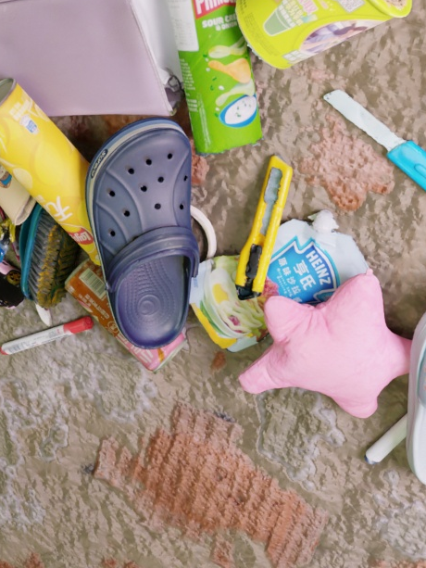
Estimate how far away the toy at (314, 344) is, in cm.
85.0
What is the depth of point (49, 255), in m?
0.95
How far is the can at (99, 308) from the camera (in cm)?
96.6
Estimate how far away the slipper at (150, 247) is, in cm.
85.2
